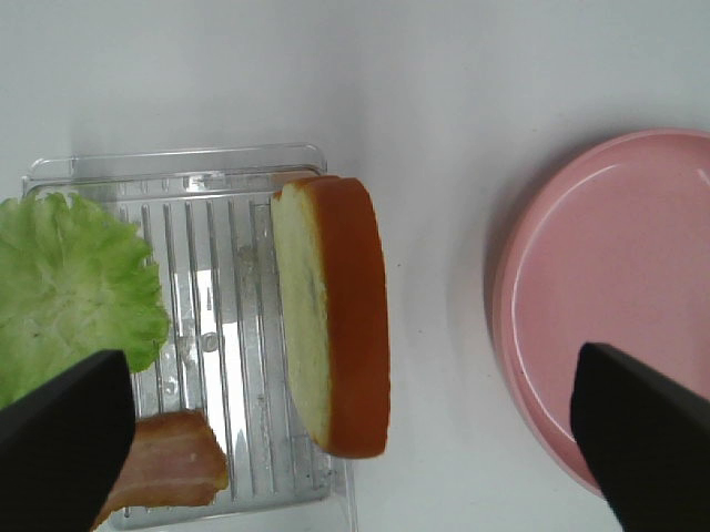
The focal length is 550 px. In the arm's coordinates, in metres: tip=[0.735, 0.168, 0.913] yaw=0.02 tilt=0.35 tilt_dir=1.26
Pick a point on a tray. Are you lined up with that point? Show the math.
Tray: pixel (198, 204)
Spot straight below the gripper: (332, 341)
Offset right in the picture ~ -0.059 m
Offset up in the picture ~ 0.045 m
Picture right, in the arm's axes = (cos(yaw), sin(yaw)) = (cos(0.02), sin(0.02)) = (1.000, 0.020)
Picture up, in the arm's axes = (-sin(yaw), cos(yaw)) = (-0.020, 1.000)
Move = offset right * picture right + offset up * picture up = -0.059 * (1.000, 0.020) + 0.045 * (-0.020, 1.000) = (-0.060, 0.044) m
Goal = tip + move = (0.735, 0.168) + (-0.060, 0.044) = (0.675, 0.212) m
Length of the move = sqrt((-0.060)**2 + 0.044**2) = 0.074 m
Lined up (within 0.02 m)? 0.074 >= 0.02, so no
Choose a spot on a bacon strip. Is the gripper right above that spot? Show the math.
Bacon strip: pixel (175, 462)
Spot straight below the gripper: (332, 341)
Offset right in the picture ~ -0.067 m
Offset up in the picture ~ -0.090 m
Picture right, in the arm's axes = (cos(yaw), sin(yaw)) = (cos(0.02), sin(0.02)) = (1.000, 0.020)
Picture up, in the arm's axes = (-sin(yaw), cos(yaw)) = (-0.020, 1.000)
Move = offset right * picture right + offset up * picture up = -0.067 * (1.000, 0.020) + (-0.090) * (-0.020, 1.000) = (-0.065, -0.091) m
Goal = tip + move = (0.735, 0.168) + (-0.065, -0.091) = (0.670, 0.077) m
Length of the move = sqrt((-0.065)**2 + (-0.091)**2) = 0.112 m
Lined up (within 0.02 m)? 0.112 >= 0.02, so no
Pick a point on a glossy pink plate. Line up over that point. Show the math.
Glossy pink plate: pixel (605, 263)
Spot straight below the gripper: (332, 341)
Offset right in the picture ~ 0.173 m
Offset up in the picture ~ 0.015 m
Picture right, in the arm's axes = (cos(yaw), sin(yaw)) = (cos(0.02), sin(0.02)) = (1.000, 0.020)
Picture up, in the arm's axes = (-sin(yaw), cos(yaw)) = (-0.020, 1.000)
Move = offset right * picture right + offset up * picture up = 0.173 * (1.000, 0.020) + 0.015 * (-0.020, 1.000) = (0.173, 0.018) m
Goal = tip + move = (0.735, 0.168) + (0.173, 0.018) = (0.908, 0.186) m
Length of the move = sqrt(0.173**2 + 0.018**2) = 0.174 m
Lined up before the move (within 0.02 m)? 0.174 >= 0.02, so no
